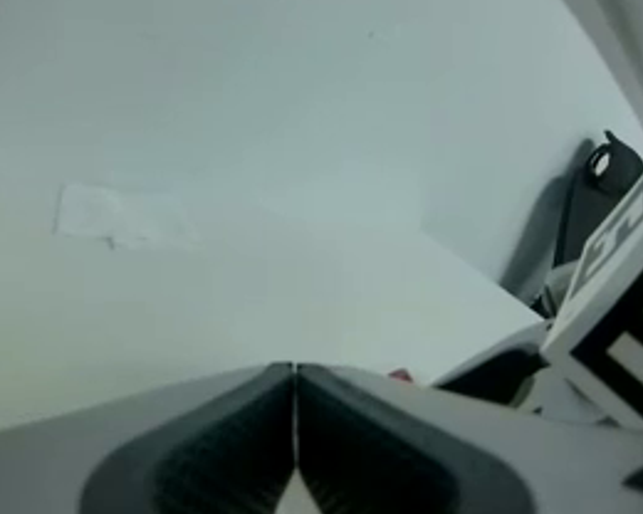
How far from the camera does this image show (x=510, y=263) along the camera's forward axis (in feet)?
3.591

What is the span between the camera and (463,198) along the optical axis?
0.762 metres

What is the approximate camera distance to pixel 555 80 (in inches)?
28.88

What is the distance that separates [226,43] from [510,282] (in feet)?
3.769

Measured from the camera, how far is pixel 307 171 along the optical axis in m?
0.512

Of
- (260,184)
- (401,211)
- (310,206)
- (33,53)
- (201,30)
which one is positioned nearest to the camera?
(33,53)

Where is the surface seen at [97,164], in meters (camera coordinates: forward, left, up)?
(0.358, 0.245, 0.094)

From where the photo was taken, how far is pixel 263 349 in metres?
0.286

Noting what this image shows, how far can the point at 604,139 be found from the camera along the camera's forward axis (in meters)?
1.092

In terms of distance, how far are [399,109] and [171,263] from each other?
0.406 m

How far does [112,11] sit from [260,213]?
29.8 centimetres

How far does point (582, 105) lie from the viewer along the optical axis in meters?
0.872

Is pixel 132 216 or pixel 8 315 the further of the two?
pixel 132 216

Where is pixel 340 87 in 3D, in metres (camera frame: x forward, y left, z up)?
(0.463, -0.027, 0.226)

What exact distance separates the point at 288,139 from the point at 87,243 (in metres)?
0.277

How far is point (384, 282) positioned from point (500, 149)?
50.0 centimetres

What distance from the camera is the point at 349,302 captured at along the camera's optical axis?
389 millimetres

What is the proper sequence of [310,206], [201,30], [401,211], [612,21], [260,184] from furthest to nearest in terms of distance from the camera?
[612,21] > [401,211] > [310,206] > [260,184] > [201,30]

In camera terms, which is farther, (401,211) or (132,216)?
(401,211)

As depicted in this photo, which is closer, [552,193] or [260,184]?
[260,184]

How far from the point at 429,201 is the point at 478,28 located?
1.077 ft

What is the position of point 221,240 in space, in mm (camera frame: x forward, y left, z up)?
(391, 107, 16)

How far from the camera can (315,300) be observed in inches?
14.56
